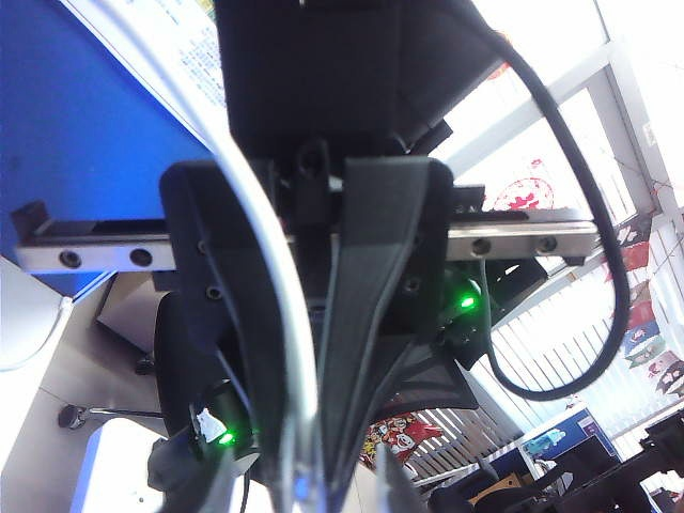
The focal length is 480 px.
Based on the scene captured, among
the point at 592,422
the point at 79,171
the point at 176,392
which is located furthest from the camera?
the point at 592,422

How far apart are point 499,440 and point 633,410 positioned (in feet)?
3.062

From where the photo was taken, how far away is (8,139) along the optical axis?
1.484ft

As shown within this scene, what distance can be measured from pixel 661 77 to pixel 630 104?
0.552 ft

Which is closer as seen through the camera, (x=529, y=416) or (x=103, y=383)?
(x=103, y=383)

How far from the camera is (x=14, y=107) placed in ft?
1.439

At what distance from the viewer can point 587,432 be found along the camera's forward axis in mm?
2987

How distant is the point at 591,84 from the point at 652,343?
5.907 feet

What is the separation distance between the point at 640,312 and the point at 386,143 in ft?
10.076

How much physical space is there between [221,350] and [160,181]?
0.174 ft

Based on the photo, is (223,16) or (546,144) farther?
(546,144)

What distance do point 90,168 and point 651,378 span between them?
138.47 inches

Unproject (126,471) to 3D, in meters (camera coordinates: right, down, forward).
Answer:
(-0.220, 0.210, 0.479)

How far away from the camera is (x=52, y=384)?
1307 millimetres

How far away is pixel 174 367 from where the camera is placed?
1192 millimetres

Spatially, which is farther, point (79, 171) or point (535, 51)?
point (535, 51)

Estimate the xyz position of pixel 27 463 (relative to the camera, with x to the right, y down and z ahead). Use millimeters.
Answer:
(-754, 479, 1128)

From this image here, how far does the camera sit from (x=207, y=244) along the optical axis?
0.411 ft

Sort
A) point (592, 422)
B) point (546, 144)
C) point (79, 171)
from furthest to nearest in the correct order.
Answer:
point (592, 422) > point (546, 144) > point (79, 171)

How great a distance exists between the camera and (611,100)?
1.931 m

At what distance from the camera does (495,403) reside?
2.982m

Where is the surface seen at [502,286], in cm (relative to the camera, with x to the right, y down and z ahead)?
(12.7, 2.5, 40.8)

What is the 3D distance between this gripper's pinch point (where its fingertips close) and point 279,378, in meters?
0.019

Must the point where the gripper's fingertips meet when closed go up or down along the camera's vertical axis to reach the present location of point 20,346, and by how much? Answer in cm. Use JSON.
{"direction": "down", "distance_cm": 4.6}

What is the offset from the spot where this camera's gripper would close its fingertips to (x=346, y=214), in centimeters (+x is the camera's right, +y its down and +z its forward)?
(0.8, -4.9, 2.9)

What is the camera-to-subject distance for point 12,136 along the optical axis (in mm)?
451

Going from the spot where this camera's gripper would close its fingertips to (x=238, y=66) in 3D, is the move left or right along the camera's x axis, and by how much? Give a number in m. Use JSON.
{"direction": "left", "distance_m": 0.022}
